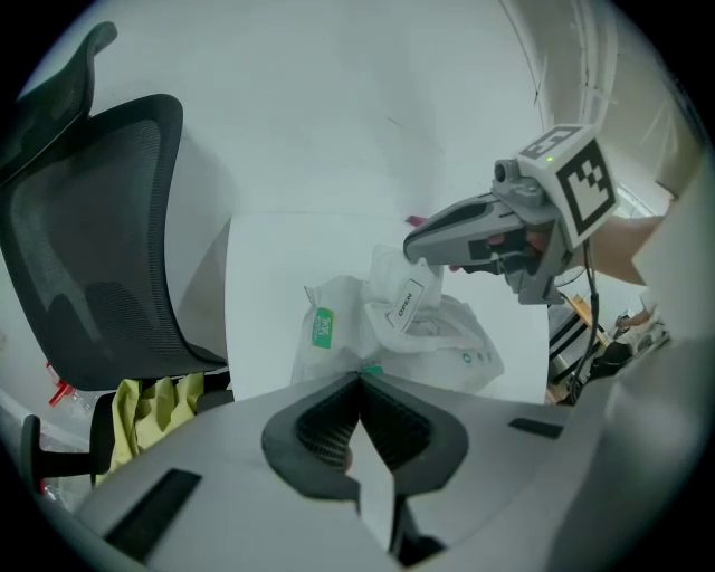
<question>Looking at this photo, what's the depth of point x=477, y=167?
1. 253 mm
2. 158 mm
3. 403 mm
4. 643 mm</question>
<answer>4</answer>
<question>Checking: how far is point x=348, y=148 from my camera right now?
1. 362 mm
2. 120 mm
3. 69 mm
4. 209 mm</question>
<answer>1</answer>
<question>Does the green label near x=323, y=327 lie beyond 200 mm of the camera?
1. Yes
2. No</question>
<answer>2</answer>
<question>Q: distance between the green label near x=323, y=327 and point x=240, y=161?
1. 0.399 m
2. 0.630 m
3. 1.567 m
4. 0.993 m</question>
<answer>1</answer>
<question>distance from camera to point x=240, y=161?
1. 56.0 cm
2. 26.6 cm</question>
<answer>2</answer>
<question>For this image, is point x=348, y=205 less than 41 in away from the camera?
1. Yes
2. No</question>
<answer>1</answer>
